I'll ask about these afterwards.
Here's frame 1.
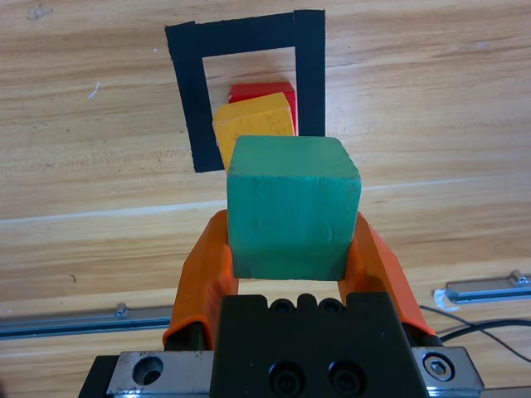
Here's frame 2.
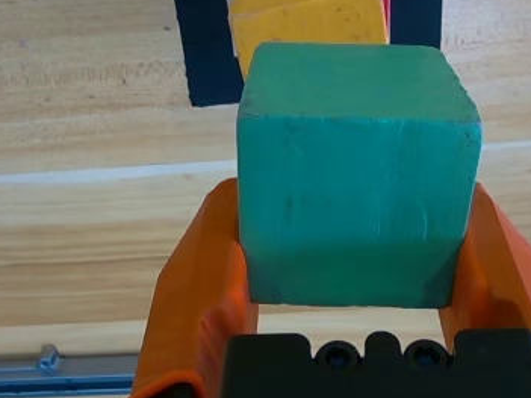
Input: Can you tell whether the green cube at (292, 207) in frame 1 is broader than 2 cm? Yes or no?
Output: yes
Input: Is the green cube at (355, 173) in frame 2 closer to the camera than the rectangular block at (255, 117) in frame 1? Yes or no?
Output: yes
